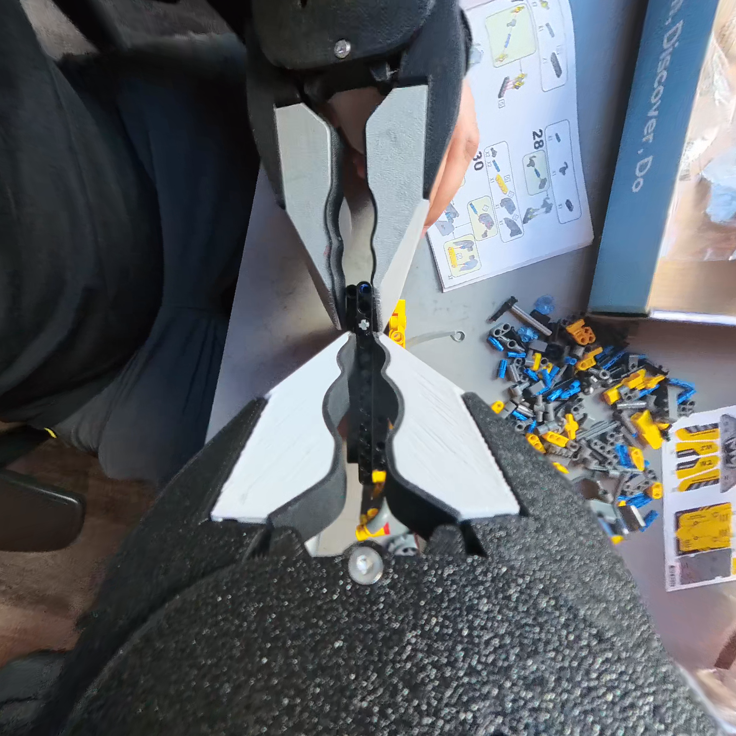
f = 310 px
The estimated depth of the surface at (688, 377) from the camera is 27.4 centimetres.
In this image, the depth of the surface at (182, 218) is roughly 32.4 centimetres.
Comparing the sticker sheet near (701, 498) and the blue box near (633, 159), the smaller distance from the camera belongs to the blue box.
